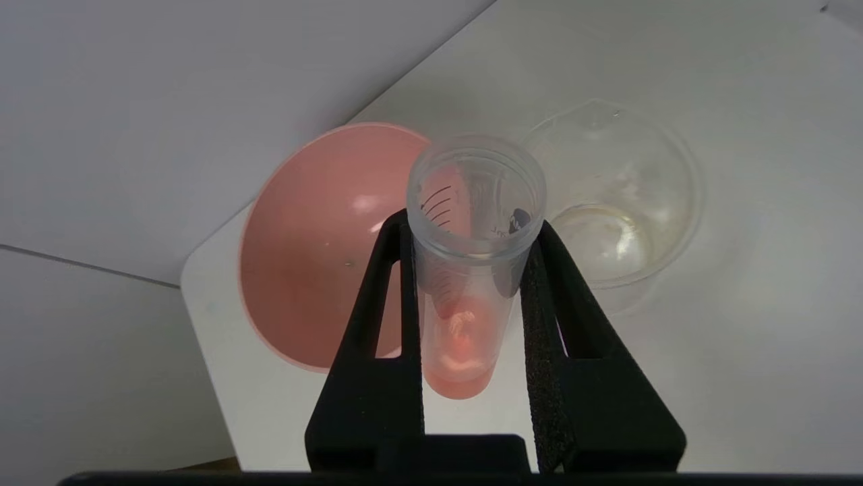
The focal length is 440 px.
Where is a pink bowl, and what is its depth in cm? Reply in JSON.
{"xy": [334, 191], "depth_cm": 30.6}
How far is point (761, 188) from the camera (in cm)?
25.3
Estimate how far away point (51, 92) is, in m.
0.23
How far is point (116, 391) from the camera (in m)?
0.48
